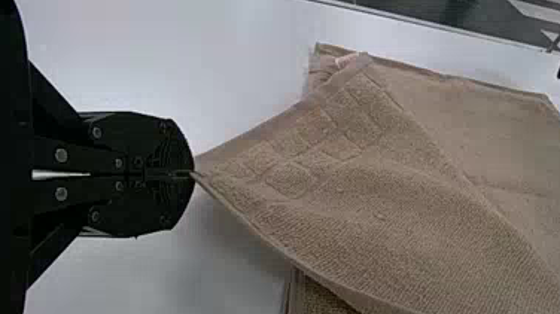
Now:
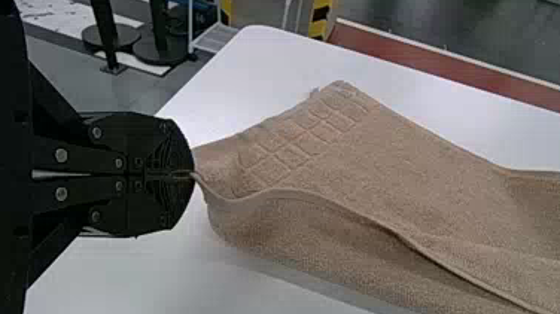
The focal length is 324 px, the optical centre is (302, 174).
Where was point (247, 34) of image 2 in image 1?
out of view
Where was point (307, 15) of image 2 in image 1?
out of view
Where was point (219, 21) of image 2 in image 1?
out of view
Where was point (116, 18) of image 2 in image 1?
out of view
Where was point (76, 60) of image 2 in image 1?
out of view
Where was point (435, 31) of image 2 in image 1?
out of view
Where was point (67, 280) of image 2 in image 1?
out of view
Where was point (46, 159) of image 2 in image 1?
on the gripper
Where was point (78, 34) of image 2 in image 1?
out of view
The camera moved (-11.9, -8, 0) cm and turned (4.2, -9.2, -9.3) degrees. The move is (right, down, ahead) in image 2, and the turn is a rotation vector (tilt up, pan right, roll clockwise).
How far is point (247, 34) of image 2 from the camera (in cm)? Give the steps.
Same point in image 1: out of view, so can't triangulate
Estimated depth ≈ 50.2 cm
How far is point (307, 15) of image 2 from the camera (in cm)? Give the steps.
Same point in image 1: out of view, so can't triangulate
Estimated depth ≈ 201.4 cm
